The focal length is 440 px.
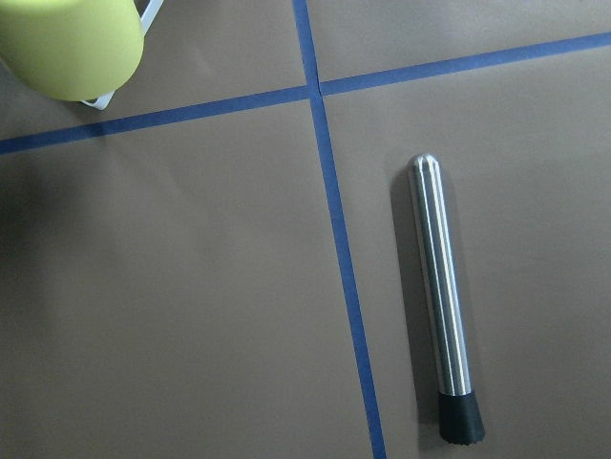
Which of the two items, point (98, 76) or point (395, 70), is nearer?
point (98, 76)

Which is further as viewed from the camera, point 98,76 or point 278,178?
point 278,178

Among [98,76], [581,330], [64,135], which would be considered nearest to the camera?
[98,76]

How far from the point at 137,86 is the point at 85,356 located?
200mm

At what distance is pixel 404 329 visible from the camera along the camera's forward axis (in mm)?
333

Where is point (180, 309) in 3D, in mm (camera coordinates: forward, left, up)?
(327, 92, -57)

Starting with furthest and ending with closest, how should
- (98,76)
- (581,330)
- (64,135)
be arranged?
1. (581,330)
2. (64,135)
3. (98,76)

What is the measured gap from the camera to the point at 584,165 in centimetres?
33.1

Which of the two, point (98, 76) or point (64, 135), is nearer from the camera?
point (98, 76)

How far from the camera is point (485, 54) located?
32.4 cm

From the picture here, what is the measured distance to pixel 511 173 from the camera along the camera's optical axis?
12.97 inches

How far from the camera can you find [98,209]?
12.65 inches

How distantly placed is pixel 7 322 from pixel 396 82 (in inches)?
13.15

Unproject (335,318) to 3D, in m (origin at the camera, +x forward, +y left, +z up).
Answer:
(0.332, -0.022, -0.065)

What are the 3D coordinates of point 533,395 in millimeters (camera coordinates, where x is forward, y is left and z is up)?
(340, -174, -125)

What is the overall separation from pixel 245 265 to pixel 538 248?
220 millimetres

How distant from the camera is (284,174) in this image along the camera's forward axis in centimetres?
32.4

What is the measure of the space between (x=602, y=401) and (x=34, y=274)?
43.9cm

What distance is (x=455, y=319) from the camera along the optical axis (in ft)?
1.043

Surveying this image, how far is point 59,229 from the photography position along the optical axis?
321mm

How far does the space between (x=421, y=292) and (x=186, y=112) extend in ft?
0.711

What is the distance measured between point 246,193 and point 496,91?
198 mm

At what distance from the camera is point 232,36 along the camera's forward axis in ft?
1.041
